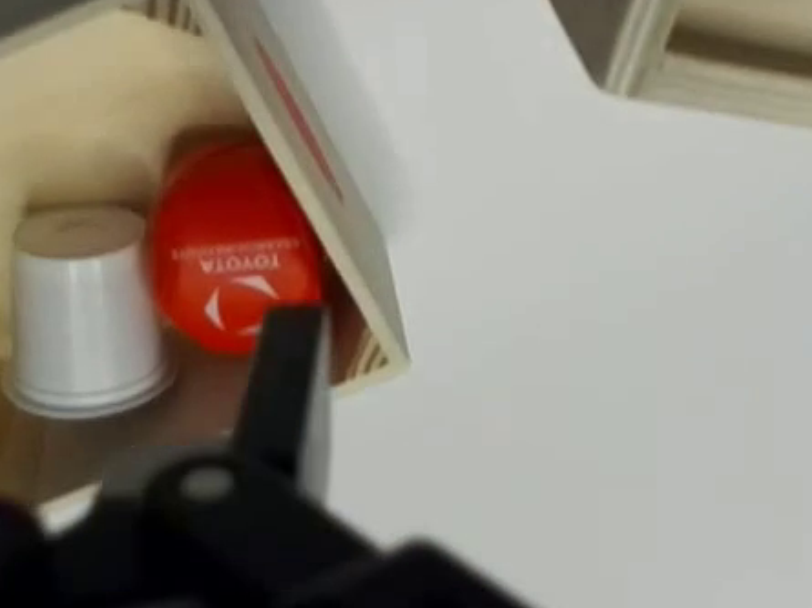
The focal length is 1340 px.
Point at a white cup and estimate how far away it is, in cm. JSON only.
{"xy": [81, 316], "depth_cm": 35.5}
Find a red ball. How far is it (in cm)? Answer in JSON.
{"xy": [232, 223], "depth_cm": 35.0}
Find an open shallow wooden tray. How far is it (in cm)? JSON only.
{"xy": [250, 61], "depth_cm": 31.8}
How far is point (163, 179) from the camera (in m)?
0.37
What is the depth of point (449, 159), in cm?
39.9
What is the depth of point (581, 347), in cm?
44.2
